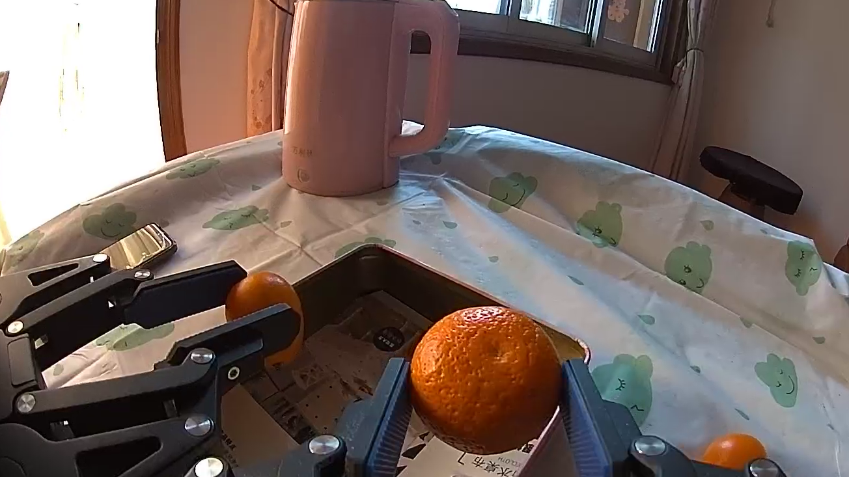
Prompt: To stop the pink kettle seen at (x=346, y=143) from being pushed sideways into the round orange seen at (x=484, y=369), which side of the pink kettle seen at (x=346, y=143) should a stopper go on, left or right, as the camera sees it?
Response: right

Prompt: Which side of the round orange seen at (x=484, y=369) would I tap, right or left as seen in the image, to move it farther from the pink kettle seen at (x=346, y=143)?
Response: left

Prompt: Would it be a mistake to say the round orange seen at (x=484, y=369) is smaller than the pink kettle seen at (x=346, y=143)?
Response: no

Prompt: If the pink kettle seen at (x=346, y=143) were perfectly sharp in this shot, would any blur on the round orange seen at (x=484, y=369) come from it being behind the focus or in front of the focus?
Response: in front of the focus

